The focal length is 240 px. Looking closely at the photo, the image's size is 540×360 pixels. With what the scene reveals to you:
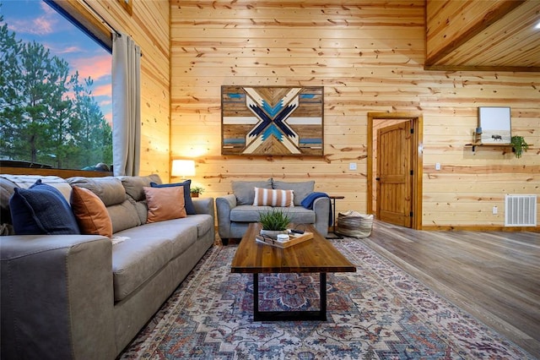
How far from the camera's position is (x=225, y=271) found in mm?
2346

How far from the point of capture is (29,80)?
1.87 m

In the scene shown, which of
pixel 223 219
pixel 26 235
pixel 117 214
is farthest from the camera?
pixel 223 219

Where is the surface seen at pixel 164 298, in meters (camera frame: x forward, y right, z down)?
(1.68, -0.73, 0.82)

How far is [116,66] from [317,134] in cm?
299

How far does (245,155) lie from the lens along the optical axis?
4.25 metres

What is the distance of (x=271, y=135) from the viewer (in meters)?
4.20

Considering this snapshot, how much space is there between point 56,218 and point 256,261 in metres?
1.07

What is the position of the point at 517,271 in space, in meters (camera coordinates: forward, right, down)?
(2.32, 2.36, 0.87)

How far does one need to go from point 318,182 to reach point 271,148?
1025 millimetres

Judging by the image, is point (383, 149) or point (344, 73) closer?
point (344, 73)

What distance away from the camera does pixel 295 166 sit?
4.25 meters

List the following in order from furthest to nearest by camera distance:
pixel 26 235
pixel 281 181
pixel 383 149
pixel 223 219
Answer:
pixel 383 149 > pixel 281 181 > pixel 223 219 > pixel 26 235

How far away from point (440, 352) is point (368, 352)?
374 millimetres

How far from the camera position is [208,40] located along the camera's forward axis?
4.24m

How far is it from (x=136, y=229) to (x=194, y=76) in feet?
10.1

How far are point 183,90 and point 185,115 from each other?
428 mm

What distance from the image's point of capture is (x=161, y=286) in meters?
1.62

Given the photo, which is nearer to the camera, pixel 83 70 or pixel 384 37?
pixel 83 70

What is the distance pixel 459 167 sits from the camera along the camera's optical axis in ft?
13.9

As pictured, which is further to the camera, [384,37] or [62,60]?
[384,37]

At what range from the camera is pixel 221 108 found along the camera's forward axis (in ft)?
13.9

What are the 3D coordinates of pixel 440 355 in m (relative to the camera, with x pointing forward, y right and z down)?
(1.25, 0.87, 0.90)
